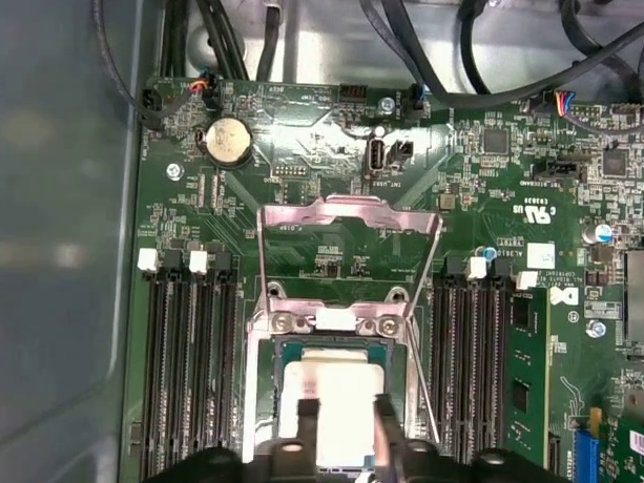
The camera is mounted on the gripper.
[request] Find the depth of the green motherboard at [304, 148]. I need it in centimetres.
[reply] 19.0 centimetres
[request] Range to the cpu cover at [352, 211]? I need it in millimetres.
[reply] 134 millimetres
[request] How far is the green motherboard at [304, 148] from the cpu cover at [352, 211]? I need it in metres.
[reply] 0.068 metres
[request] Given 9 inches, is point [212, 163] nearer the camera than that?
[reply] yes
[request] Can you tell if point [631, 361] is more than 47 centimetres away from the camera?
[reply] no
